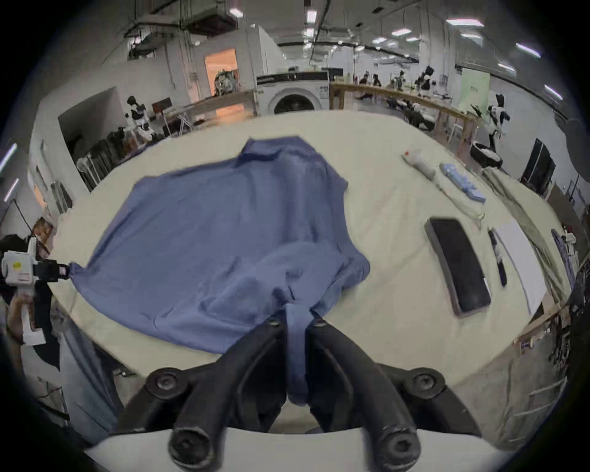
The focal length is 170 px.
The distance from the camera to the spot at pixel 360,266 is 19.9 centimetres.
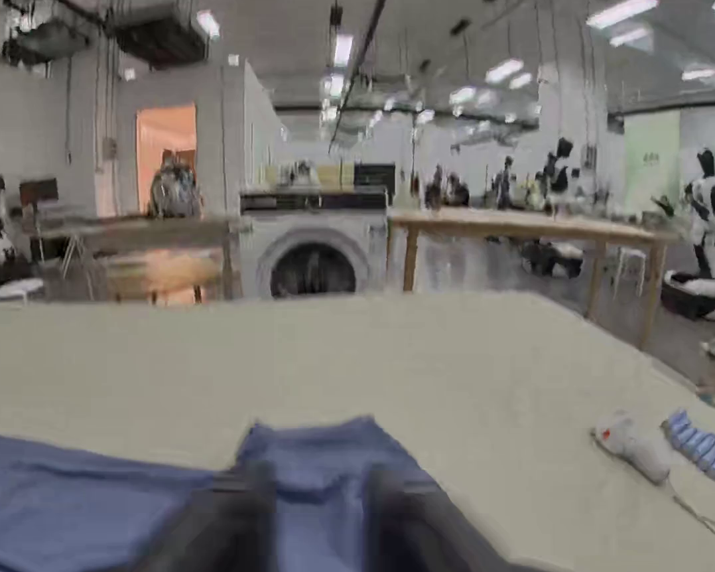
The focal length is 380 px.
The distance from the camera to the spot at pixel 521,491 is 33.7 centimetres.
